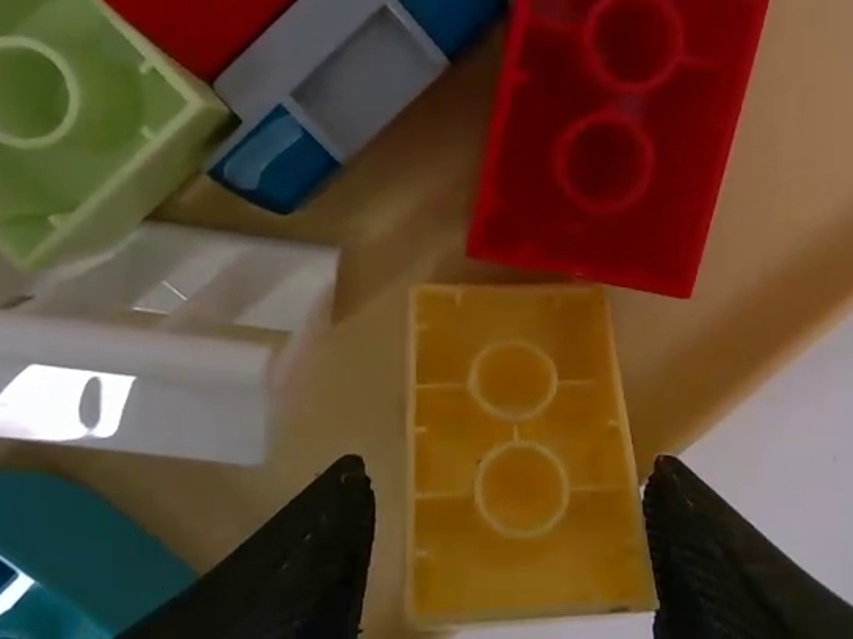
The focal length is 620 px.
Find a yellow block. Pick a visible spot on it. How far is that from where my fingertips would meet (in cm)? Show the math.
Where the fingertips would meet: at (506, 490), depth ≈ 9.5 cm
Yellow block: at (522, 437), depth ≈ 8.6 cm
Ahead = object depth - fingertip depth = 8.6 - 9.5 = -0.9 cm
Right of the fingertips ≈ 0.2 cm
Down from the fingertips ≈ -1.1 cm
Total distance = √(ahead² + right² + down²) = √((-0.9)² + 0.2² + (-1.1)²) = 1.4 cm
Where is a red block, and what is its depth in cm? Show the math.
Pixel: (632, 74)
Edges: (505, 41), (744, 98)
Apparent size = √((744 - 505)² + (98 - 41)²) = 246 px
Physical size ≈ 3.3 cm
Depth = focal length × physical size / apparent size = 620 × 3.3 / 246 = 8.3 cm
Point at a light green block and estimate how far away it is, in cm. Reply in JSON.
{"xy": [80, 105], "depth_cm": 7.5}
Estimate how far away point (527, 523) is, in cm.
7.9
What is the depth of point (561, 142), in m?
0.08
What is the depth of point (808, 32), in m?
0.10
